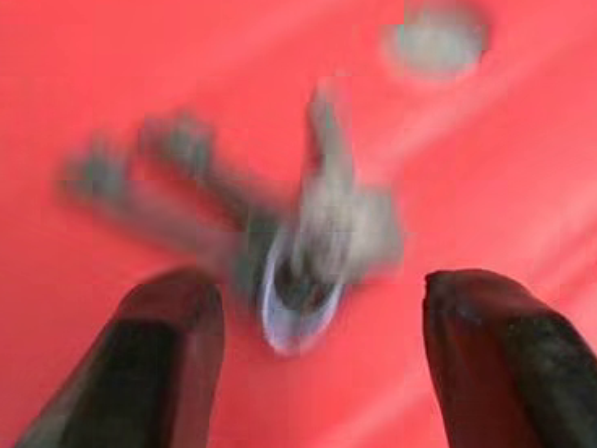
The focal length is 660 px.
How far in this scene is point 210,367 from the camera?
3.32 inches

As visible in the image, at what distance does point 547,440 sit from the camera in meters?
0.059

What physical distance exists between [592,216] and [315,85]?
73 millimetres

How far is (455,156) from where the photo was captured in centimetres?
15.8

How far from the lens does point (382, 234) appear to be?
0.488 ft

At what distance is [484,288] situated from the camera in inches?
3.31

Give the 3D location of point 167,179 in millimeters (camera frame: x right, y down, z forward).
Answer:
(-30, -10, 152)

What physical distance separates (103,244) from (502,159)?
3.77 inches

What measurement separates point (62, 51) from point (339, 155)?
74mm

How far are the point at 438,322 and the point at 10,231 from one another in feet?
0.332

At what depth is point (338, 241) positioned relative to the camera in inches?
5.78

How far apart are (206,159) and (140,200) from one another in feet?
0.059

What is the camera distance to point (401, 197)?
0.153 meters

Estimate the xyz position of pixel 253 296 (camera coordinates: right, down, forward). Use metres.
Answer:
(-0.010, 0.016, 0.144)

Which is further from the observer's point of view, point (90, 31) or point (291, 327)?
point (90, 31)

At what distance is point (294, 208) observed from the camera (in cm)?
15.0

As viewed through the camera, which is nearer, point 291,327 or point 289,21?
point 291,327

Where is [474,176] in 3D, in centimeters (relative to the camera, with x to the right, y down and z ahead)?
(4.2, -1.1, 15.7)

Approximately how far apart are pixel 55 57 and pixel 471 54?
0.105 meters

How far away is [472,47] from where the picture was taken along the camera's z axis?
0.170m
